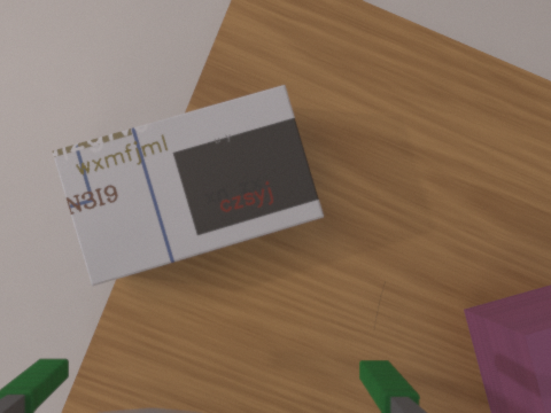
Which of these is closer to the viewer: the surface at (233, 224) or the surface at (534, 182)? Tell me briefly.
Going with the surface at (233, 224).
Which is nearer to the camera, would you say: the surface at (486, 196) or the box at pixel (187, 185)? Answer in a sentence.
I'd say the box at pixel (187, 185).
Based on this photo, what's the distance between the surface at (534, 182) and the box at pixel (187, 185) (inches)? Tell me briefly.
Around 6.5 inches.
